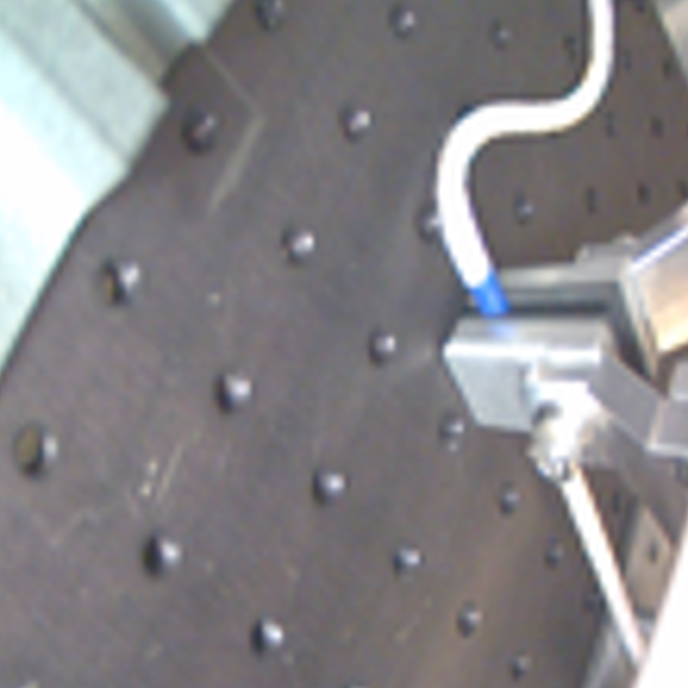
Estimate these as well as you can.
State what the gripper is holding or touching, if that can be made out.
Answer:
It isn't clear that it's holding anything
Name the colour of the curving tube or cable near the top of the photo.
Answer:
White
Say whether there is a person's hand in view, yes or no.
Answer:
No
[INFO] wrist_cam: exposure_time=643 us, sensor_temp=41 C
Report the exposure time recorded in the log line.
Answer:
The exposure time is 643 us.
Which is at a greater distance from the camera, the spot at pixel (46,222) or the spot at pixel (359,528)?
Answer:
Probably the spot at pixel (359,528).
